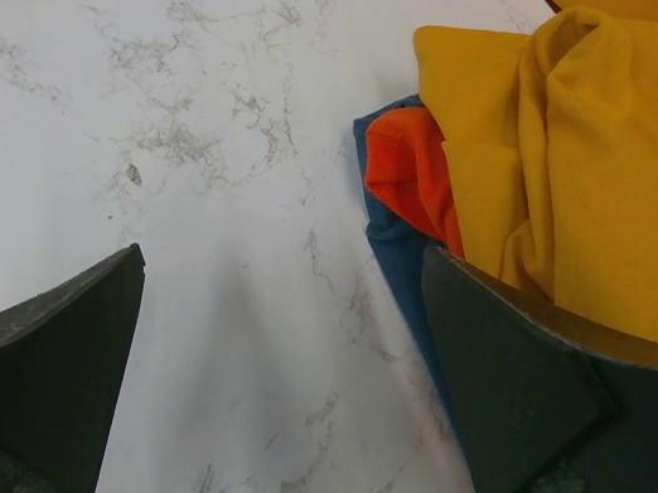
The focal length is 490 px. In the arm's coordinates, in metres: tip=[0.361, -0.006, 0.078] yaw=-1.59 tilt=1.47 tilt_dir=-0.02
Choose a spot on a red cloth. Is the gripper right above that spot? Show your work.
Red cloth: at (407, 165)
Going straight down, the gripper lands at: (276, 331)
Gap right in the picture ≈ 0.055 m
Gap up in the picture ≈ 0.060 m
Picture right, in the arm's axes = (cos(yaw), sin(yaw)) = (cos(-1.59), sin(-1.59)) = (-0.019, -1.000)
Picture up, in the arm's axes = (-sin(yaw), cos(yaw)) = (1.000, -0.019)
Move = gap right * picture right + gap up * picture up = 0.055 * (-0.019, -1.000) + 0.060 * (1.000, -0.019) = (0.059, -0.056) m
New position = tip + move = (0.361, -0.006) + (0.059, -0.056) = (0.420, -0.062) m
Distance to move = sqrt(0.059^2 + (-0.056)^2) = 0.081 m
Lined up (within 0.02 m)? 0.081 >= 0.02, so no
